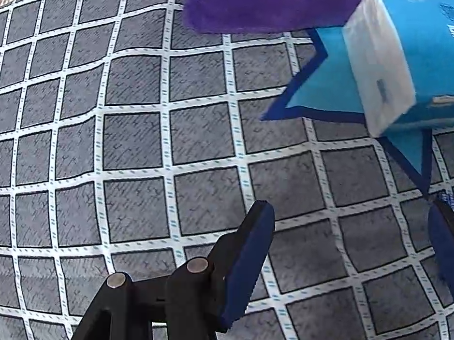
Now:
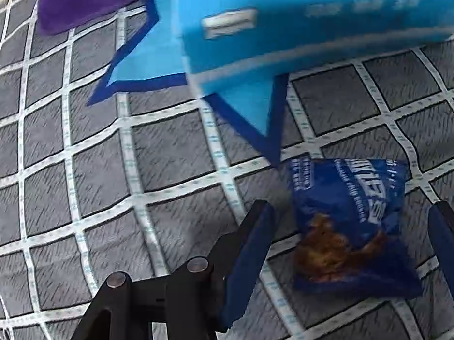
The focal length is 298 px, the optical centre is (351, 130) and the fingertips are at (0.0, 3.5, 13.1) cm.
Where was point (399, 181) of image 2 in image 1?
out of view
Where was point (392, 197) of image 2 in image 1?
out of view
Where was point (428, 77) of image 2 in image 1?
out of view
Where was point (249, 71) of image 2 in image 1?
[418, 126]
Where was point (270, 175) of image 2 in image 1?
[422, 202]
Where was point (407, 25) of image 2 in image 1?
out of view
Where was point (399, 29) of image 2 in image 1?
out of view
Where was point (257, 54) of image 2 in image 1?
[431, 118]
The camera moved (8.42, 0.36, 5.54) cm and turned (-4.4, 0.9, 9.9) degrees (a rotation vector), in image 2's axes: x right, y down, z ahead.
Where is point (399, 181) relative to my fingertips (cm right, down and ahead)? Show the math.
Same point in image 1: out of view, so can't triangulate
Depth ≈ 12.8 cm
Right of the camera = (x − centre x) × depth / focal length = (399 − 351) × 12.8 / 298 = 2.1 cm
Down from the camera = (y − centre y) × depth / focal length = (181 − 130) × 12.8 / 298 = 2.2 cm
From the fingertips = (right, down, depth) − fingertips = (2.1, 2.2, 12.8) − (0.0, 3.5, 13.1) = (2.1, -1.3, -0.3) cm
Between the fingers? maybe
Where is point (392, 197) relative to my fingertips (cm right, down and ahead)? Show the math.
Same point in image 1: out of view, so can't triangulate
Depth ≈ 12.1 cm
Right of the camera = (x − centre x) × depth / focal length = (392 − 351) × 12.1 / 298 = 1.7 cm
Down from the camera = (y − centre y) × depth / focal length = (197 − 130) × 12.1 / 298 = 2.7 cm
From the fingertips = (right, down, depth) − fingertips = (1.7, 2.7, 12.1) − (0.0, 3.5, 13.1) = (1.7, -0.8, -1.0) cm
Between the fingers? yes
